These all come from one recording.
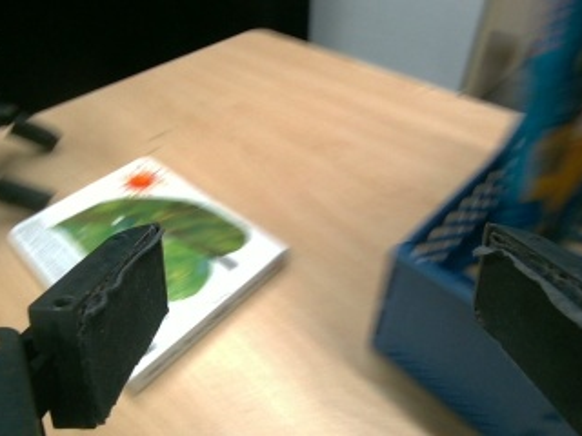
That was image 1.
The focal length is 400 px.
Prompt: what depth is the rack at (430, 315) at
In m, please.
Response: Approx. 0.181 m.

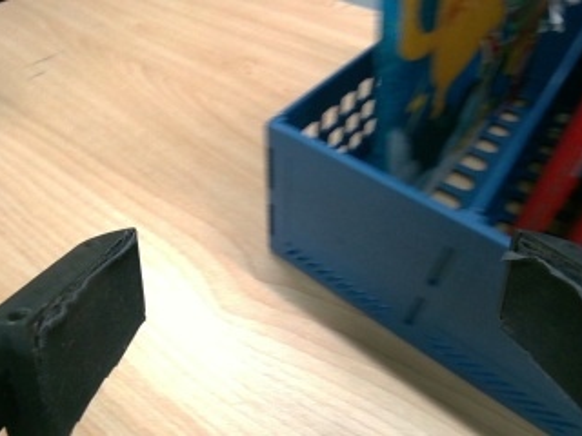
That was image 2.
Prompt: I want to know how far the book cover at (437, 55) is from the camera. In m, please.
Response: Approx. 0.174 m.

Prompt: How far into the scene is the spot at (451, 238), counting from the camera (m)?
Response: Approx. 0.133 m.

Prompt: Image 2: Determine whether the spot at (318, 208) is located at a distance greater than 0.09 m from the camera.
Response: Yes.

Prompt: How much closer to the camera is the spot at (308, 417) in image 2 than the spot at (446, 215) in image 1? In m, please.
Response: 0.029 m.

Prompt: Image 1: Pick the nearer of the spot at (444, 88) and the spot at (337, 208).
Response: The spot at (337, 208).

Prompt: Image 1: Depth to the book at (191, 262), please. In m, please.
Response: Approx. 0.268 m.

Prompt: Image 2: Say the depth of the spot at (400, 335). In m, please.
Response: Approx. 0.191 m.

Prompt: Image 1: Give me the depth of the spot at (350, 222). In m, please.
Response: Approx. 0.315 m.

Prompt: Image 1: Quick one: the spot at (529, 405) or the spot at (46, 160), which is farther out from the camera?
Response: The spot at (46, 160).

